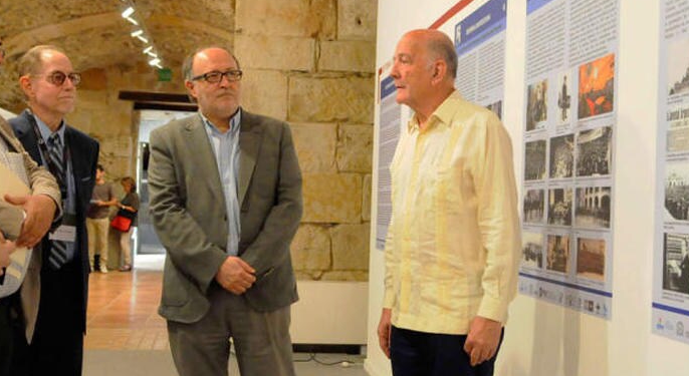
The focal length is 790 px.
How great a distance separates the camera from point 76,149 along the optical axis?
2.94 metres

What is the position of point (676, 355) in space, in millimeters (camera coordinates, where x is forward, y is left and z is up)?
(1891, -795, -401)

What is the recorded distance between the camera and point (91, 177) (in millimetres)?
3026

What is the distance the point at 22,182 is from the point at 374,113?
14.4 feet

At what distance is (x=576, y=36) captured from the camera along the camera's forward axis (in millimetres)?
2489

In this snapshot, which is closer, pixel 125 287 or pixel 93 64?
pixel 125 287

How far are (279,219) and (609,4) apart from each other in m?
1.36

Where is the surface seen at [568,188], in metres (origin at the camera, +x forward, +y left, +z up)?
(2.51, -0.71, 0.00)

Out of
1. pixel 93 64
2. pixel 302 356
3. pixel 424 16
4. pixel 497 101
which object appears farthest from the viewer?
pixel 93 64

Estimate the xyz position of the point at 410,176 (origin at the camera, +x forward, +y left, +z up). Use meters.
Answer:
(2.47, -0.21, 0.03)

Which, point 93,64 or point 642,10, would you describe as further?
point 93,64

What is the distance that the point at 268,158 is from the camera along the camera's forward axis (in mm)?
2973

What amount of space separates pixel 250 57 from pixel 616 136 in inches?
186

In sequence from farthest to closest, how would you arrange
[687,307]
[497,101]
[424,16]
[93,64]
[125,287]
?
[93,64], [125,287], [424,16], [497,101], [687,307]

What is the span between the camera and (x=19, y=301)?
7.93 feet

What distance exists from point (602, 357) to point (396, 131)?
111 inches

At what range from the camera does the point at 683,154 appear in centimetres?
186

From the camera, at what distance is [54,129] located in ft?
9.47

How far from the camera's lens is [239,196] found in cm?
293

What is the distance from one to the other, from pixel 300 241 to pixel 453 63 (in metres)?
4.23

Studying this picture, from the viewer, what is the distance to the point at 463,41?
144 inches

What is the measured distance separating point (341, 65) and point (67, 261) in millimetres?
4211

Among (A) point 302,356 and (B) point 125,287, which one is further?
(B) point 125,287
